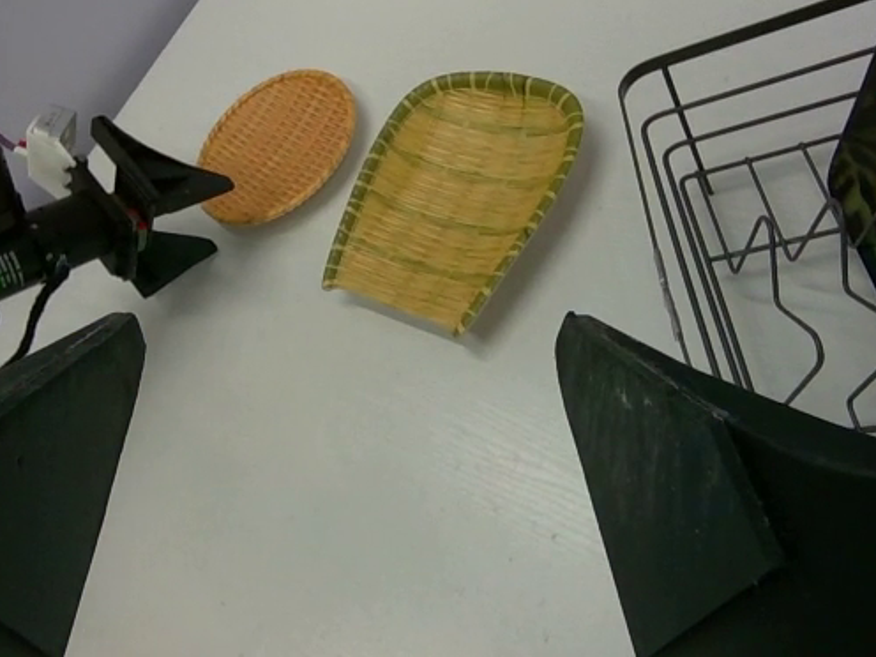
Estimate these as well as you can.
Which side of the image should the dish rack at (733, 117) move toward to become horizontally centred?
left

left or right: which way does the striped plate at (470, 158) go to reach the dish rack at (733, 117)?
right

